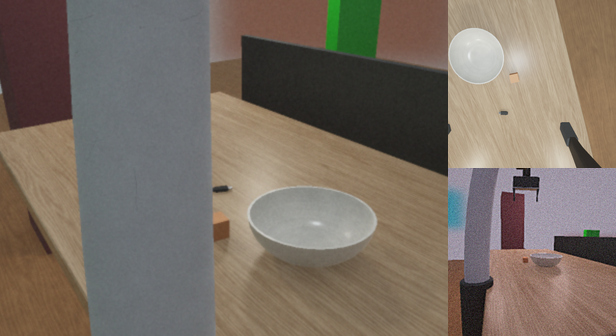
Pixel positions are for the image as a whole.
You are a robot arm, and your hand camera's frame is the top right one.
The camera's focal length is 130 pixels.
### From the viewpoint of this shot, is the plug @ (503, 113) under 20 centimetres away?
nope

### Depth estimate for the bowl @ (476, 56), please. [centimetres]
41.3 centimetres

### Tell me how much more distant point (590, 62) is than point (553, 49). [centimetres]
83.5 centimetres

### in the picture how much farther away point (571, 116) is than the block @ (514, 77)
[centimetres]
8.1 centimetres

### how far behind point (482, 90), depth-wise, is point (579, 56)? [centimetres]
80.3 centimetres

### How far away from the viewer does point (559, 156) sit? [centimetres]
53.6 centimetres

### Is point (465, 132) less than 100 centimetres out from the lens?
yep

### If you stretched a string from the block @ (514, 77) straight to point (579, 56), how long would it be? [centimetres]
99.2 centimetres

